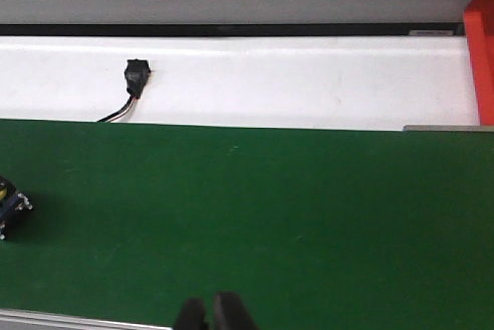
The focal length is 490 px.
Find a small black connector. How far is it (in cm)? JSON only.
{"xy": [136, 72], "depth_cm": 47.5}
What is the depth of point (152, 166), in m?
0.341
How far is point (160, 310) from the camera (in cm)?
28.5
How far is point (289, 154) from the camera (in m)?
0.329
